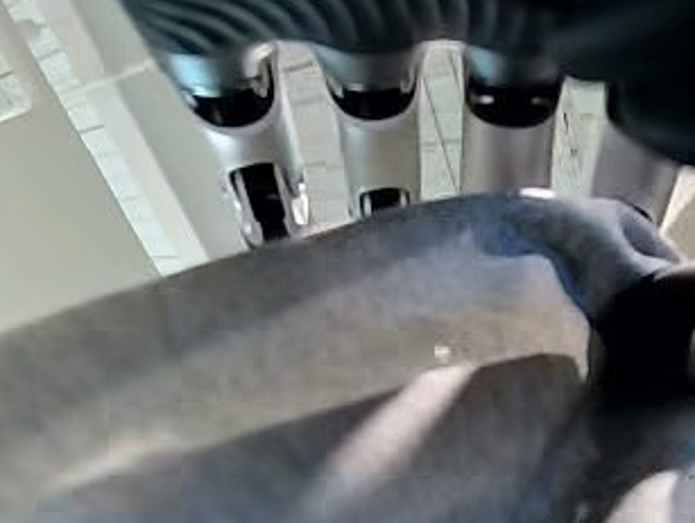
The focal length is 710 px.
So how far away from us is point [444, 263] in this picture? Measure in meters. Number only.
0.104

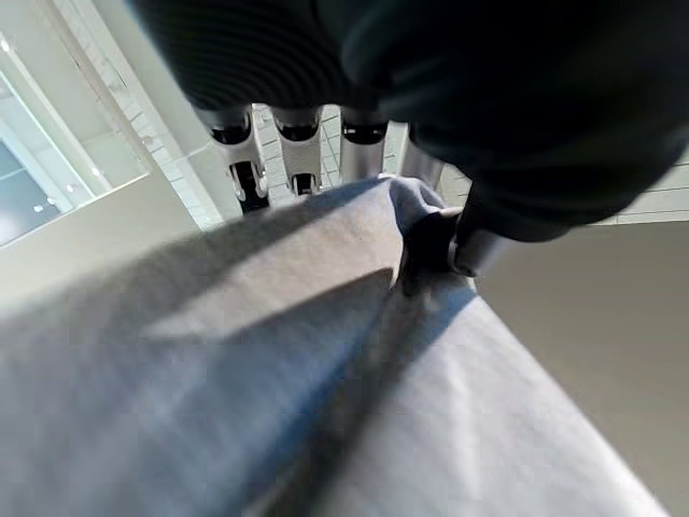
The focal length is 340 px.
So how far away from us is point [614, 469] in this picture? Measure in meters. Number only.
0.065

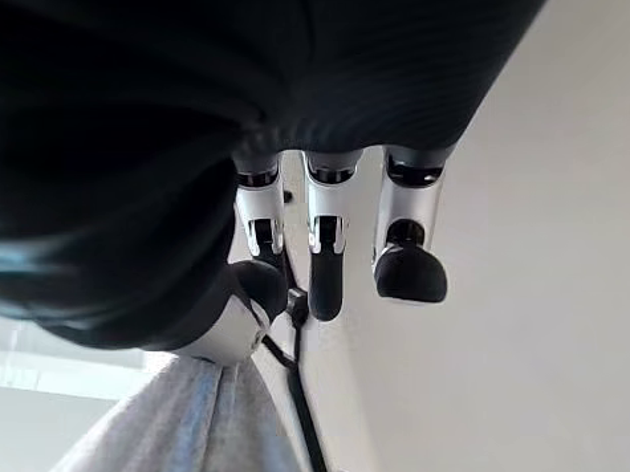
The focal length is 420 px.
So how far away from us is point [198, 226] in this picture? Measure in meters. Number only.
0.067

